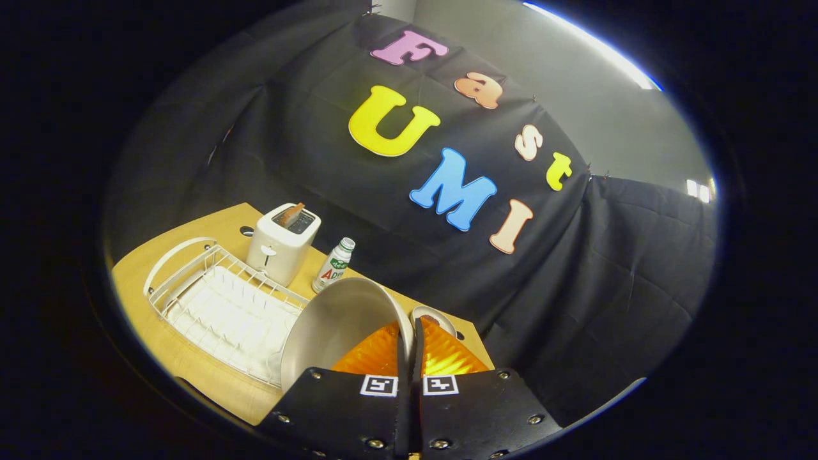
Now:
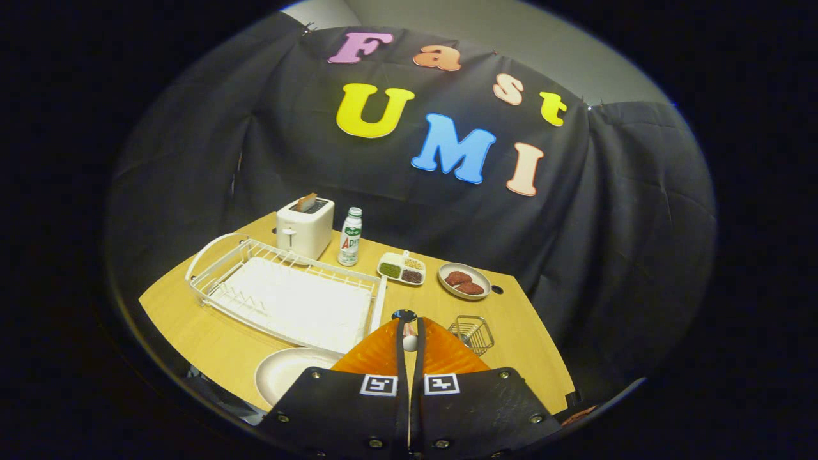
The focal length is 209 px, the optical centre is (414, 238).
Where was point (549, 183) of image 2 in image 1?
[528, 244]
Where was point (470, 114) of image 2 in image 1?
[484, 159]
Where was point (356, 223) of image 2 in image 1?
[346, 257]
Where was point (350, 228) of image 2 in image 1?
[338, 261]
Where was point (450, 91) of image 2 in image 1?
[476, 129]
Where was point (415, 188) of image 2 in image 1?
[403, 221]
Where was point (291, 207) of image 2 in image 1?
[274, 216]
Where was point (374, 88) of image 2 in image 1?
[403, 100]
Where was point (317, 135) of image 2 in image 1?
[323, 130]
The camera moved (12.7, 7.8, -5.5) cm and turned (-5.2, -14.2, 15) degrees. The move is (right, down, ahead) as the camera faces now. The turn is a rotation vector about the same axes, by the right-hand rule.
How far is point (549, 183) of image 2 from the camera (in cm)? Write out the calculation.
In image 1: (528, 244)
Lens distortion: too large to triangulate
Depth by eye ≈ 88.2 cm
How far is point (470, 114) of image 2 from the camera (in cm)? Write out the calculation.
In image 1: (484, 159)
Lens distortion: too large to triangulate
Depth by eye ≈ 77.7 cm
